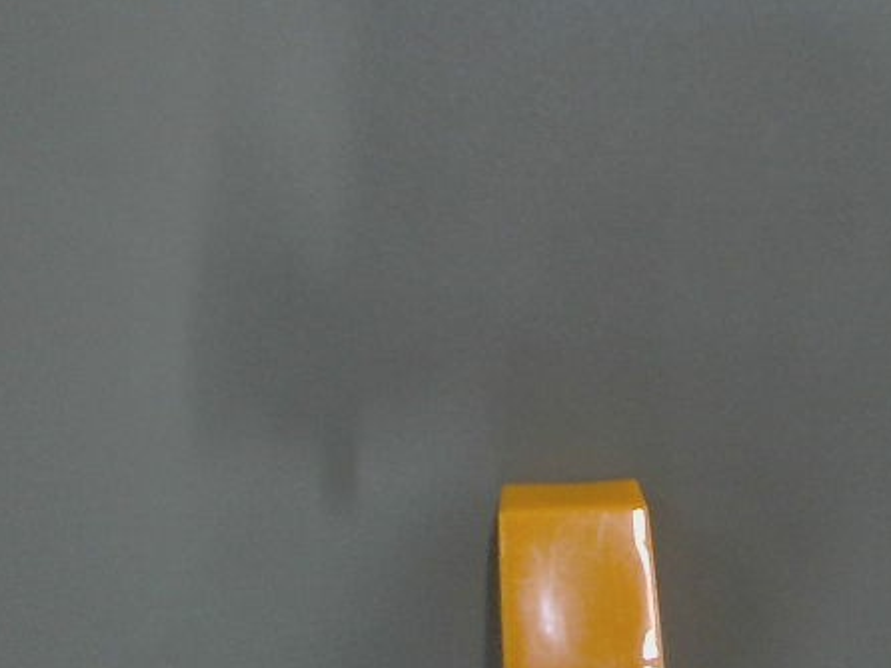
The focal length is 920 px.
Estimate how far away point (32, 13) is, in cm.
21.9
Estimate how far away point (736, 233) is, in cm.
21.6
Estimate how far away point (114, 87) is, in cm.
21.9
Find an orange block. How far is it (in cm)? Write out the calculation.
Position in the image: (574, 543)
Edge pixels: (500, 606), (656, 598)
Size in pixels = sqrt((656 - 500)^2 + (606 - 598)^2) = 156 px
Physical size: about 3.1 cm
Depth = focal length * physical size / size in pixels = 920 * 3.1 / 156 = 18.3 cm
